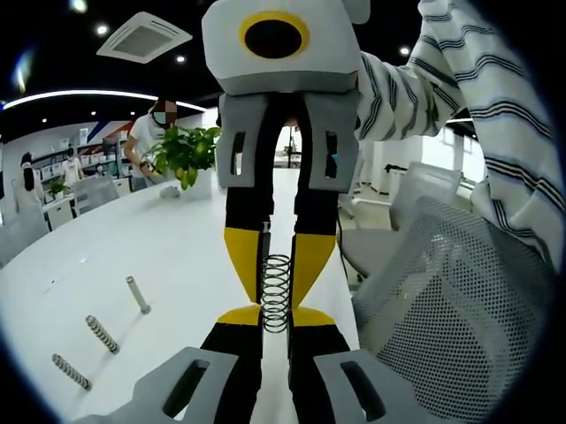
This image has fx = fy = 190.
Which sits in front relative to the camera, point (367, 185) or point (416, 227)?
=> Point (416, 227)
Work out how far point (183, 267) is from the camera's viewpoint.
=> 302 mm
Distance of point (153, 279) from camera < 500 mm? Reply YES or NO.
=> YES
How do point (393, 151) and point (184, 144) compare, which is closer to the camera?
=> Point (184, 144)
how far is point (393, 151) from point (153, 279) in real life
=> 4827 mm
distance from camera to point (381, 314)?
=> 192 mm
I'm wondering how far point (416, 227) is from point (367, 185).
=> 5215 mm
